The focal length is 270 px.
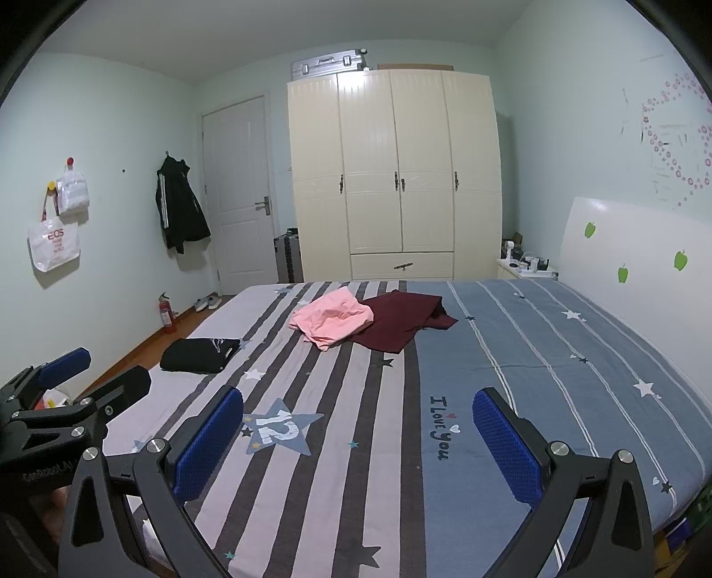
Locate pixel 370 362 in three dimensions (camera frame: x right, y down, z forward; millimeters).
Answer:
(41, 155, 796)

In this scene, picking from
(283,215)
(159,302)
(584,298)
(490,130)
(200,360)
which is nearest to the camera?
(200,360)

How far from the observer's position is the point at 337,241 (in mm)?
2021

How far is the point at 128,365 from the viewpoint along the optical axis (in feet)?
5.23

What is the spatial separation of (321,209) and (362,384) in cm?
158.1

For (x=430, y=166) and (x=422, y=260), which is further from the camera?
(x=422, y=260)

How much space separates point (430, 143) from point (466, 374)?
1.69 m

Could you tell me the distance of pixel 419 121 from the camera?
5.269 ft

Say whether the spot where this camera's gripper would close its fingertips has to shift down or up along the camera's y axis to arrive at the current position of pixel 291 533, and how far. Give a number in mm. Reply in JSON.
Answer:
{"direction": "down", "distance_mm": 329}

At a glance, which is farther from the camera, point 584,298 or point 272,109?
point 272,109

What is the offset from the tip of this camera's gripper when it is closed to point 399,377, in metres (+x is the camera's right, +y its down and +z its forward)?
(0.116, 0.146, 0.588)

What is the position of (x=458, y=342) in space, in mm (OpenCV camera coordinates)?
(338, 110, 859)

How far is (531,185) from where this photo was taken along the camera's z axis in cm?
175.2

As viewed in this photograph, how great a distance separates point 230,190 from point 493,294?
2.62 meters

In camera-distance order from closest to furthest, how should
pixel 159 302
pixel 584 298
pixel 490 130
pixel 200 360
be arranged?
pixel 200 360 < pixel 584 298 < pixel 490 130 < pixel 159 302

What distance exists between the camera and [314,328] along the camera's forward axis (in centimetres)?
96.1

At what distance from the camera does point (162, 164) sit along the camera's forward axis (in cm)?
185.8

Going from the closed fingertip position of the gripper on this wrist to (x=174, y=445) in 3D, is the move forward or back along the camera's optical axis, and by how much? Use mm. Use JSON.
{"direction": "back", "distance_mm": 61}

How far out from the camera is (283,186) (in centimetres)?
240.6

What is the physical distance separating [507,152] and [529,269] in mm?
1390

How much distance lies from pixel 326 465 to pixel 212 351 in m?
0.60

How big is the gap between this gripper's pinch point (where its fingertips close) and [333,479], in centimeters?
41.4

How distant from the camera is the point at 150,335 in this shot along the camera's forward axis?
1.90 m

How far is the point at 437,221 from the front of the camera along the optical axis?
1.88m

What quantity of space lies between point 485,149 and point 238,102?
96.17 inches

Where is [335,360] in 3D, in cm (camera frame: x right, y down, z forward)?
(-6.1, 15.4, 81.2)
